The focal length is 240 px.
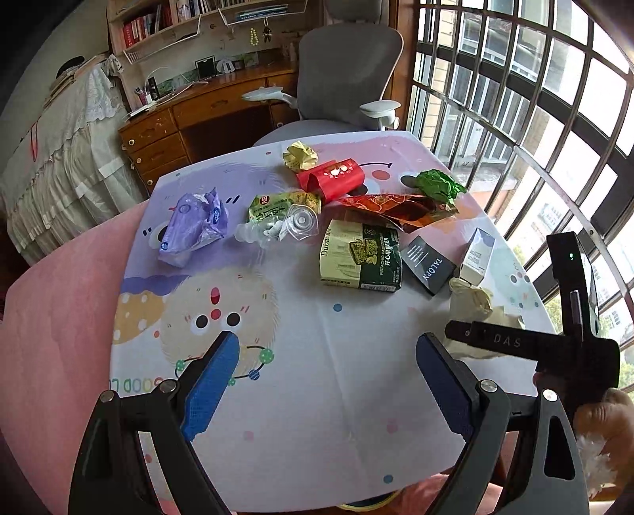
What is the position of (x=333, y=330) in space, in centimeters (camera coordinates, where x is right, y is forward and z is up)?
(1.4, 32.7, -8.4)

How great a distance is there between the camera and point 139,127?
101.5cm

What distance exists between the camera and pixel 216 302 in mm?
353

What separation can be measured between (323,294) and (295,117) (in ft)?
4.344

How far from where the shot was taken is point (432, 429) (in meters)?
0.243

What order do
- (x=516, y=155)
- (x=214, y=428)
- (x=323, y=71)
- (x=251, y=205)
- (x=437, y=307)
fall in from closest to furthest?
(x=214, y=428) → (x=437, y=307) → (x=251, y=205) → (x=516, y=155) → (x=323, y=71)

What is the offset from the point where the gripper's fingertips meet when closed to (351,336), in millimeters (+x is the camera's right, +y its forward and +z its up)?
(39, 191, -56)

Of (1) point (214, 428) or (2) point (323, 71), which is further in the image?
(2) point (323, 71)

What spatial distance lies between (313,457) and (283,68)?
1636 millimetres

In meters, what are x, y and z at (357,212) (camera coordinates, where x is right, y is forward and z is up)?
(0.058, 0.401, 0.095)

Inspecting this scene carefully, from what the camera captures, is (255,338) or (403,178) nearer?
(255,338)

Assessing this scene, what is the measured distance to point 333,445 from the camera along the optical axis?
0.242 metres

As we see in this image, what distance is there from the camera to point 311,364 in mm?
302

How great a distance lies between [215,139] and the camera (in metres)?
1.340

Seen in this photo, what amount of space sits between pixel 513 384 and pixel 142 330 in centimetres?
60.5

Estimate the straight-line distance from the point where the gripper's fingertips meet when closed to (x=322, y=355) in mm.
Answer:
195

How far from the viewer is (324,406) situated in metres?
0.270

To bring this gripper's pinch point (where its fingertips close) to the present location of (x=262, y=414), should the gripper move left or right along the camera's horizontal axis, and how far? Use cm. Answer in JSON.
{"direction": "left", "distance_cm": 7.6}

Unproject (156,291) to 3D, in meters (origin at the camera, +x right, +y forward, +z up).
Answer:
(-0.299, 0.364, -0.040)

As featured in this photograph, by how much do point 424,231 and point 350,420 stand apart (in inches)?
13.48

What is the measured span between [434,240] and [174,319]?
46.8cm

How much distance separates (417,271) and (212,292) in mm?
328

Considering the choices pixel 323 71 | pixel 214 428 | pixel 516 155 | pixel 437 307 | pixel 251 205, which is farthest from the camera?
pixel 323 71

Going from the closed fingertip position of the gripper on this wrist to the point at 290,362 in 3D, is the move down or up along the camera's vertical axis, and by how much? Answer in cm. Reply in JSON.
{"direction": "down", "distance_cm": 8.8}

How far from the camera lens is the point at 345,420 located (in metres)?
0.259

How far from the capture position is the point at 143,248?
1.385 feet

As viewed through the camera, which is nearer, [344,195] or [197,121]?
[344,195]
